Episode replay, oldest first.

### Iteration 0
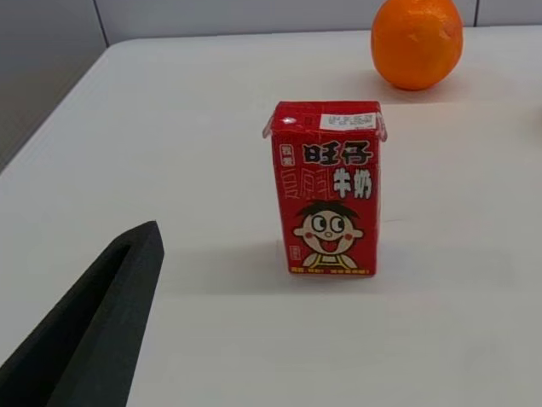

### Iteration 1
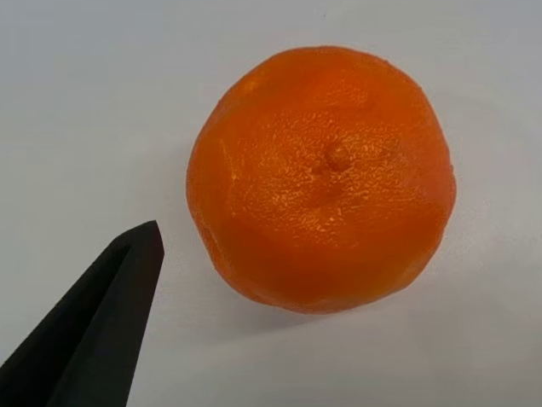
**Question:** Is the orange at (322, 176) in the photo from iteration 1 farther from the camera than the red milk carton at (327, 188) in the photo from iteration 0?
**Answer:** No.

